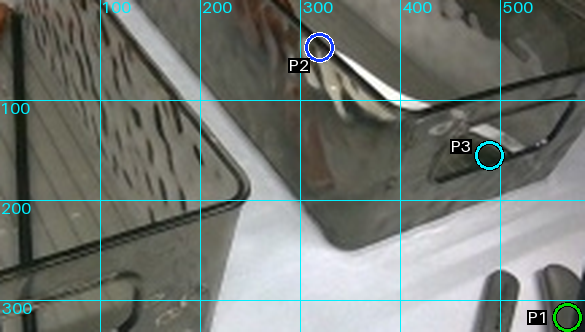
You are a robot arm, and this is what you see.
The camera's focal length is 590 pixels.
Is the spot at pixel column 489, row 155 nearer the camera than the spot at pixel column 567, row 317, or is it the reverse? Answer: spot at pixel column 567, row 317
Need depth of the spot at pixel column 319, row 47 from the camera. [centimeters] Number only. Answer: 23.6
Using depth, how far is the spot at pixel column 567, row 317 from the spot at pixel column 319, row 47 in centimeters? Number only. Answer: 15.4
